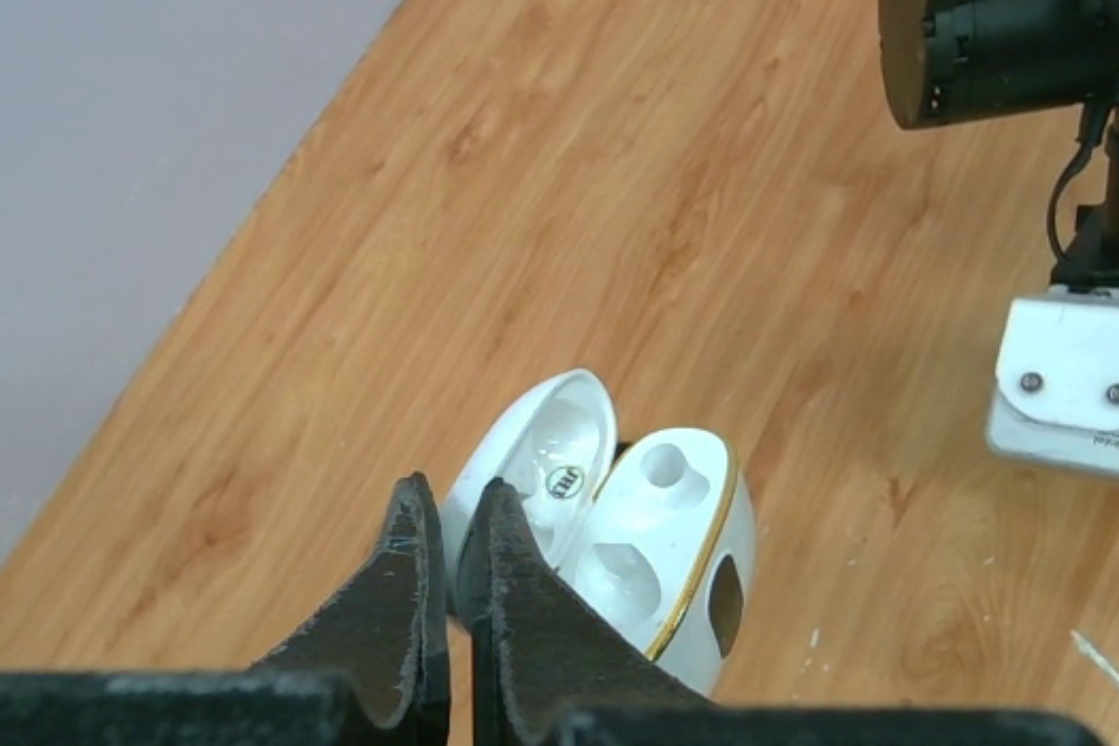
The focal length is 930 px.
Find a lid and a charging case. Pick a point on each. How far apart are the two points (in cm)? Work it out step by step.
Lid: at (553, 435), depth ≈ 16.2 cm
Charging case: at (640, 516), depth ≈ 15.2 cm
Difference in the image plane ≈ 1.9 cm
Depth difference = 16.2 - 15.2 = 1.0 cm
Total distance = √(difference in the image plane² + depth difference²) = √(1.9² + 1.0²) = 2.1 cm
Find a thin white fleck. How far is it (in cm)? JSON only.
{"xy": [1085, 649], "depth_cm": 35.9}
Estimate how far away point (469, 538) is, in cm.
12.2
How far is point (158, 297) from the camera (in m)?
0.67
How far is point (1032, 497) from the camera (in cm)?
39.3
